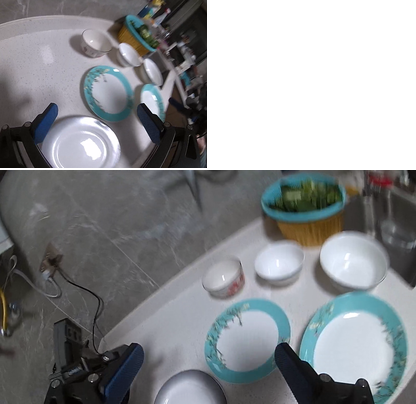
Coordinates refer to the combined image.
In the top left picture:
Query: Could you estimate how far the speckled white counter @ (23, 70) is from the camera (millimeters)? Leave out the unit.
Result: 205
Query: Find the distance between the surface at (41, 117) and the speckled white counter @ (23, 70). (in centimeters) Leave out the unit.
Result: 23.0
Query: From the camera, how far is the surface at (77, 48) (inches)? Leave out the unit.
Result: 13.3
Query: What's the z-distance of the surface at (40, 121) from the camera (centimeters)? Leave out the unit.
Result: 6.5
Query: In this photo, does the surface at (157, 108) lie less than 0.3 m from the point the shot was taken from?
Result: nope
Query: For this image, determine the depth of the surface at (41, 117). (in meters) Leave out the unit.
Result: 0.071
